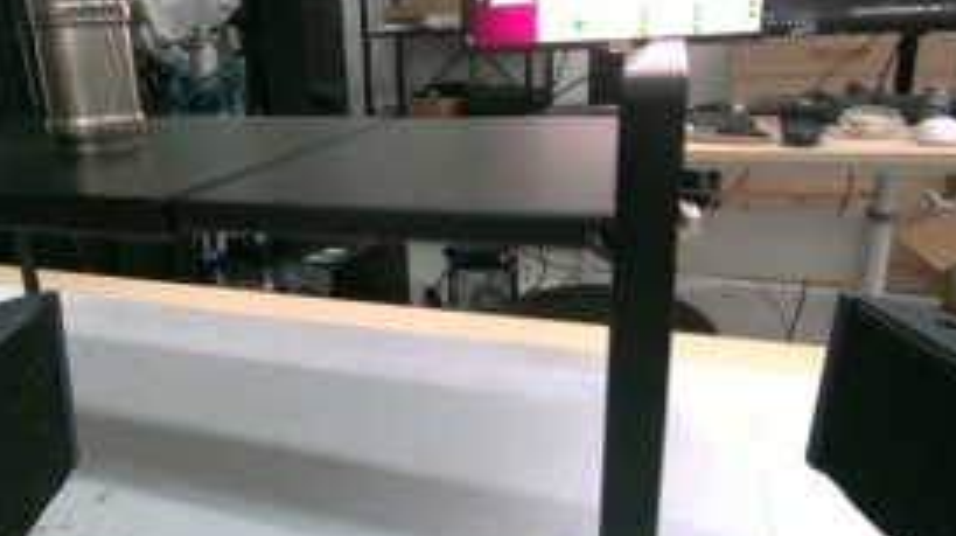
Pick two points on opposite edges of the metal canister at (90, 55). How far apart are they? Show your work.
Real size ≈ 3.7 cm
Endpoints: (41, 62), (131, 51)
Size in the image = √((131 − 41)² + (62 − 51)²) = 91 px
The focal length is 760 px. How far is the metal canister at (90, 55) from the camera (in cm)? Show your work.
Distance = focal length × real size / size in the image = 760 × 3.7 / 91 = 30.9 cm
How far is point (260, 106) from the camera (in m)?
2.62
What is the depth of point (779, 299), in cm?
170.9
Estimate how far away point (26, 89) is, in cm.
136.5
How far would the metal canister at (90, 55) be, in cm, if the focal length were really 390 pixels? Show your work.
Distance = focal length × real size / size in the image = 390 × 3.7 / 91 = 15.9 cm
